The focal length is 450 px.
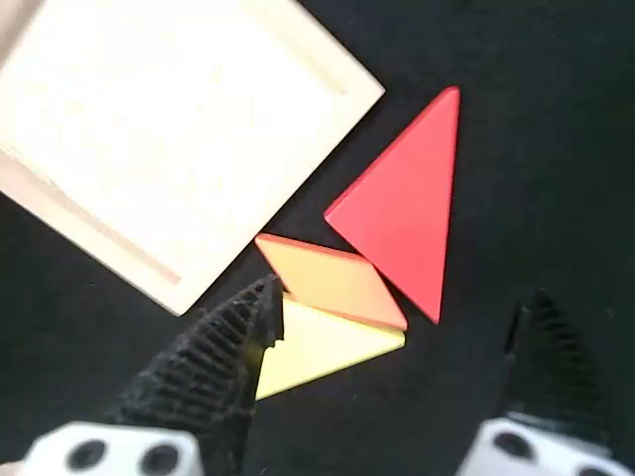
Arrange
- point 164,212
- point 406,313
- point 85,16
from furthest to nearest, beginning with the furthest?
1. point 406,313
2. point 164,212
3. point 85,16

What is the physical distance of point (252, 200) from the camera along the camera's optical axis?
6.92 inches

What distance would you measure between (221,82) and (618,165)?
0.519 feet

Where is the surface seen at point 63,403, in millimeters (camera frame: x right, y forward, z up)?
(-113, 206, -78)

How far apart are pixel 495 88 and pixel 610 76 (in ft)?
0.144

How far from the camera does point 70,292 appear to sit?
0.187 meters

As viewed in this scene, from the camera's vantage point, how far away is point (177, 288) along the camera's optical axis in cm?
18.5

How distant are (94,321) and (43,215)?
0.050m

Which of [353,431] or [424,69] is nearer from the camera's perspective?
[424,69]

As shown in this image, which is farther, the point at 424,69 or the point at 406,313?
the point at 406,313

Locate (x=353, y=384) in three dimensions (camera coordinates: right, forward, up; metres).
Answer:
(0.019, 0.210, -0.071)

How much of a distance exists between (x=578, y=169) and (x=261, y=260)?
0.133m

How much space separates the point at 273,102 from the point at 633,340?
197 millimetres

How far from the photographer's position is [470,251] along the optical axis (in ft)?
0.623

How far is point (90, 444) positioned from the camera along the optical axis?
7.3 cm

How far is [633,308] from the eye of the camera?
0.204m

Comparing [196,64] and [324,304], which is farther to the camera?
[324,304]

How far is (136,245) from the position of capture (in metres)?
0.180

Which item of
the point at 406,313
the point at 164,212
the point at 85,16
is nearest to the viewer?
the point at 85,16

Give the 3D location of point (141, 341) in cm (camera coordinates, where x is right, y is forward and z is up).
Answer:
(-7.4, 19.7, -4.8)

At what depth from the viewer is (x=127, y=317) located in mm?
193

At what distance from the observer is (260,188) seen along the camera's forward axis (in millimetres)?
174

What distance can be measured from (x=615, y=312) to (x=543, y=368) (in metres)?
0.144
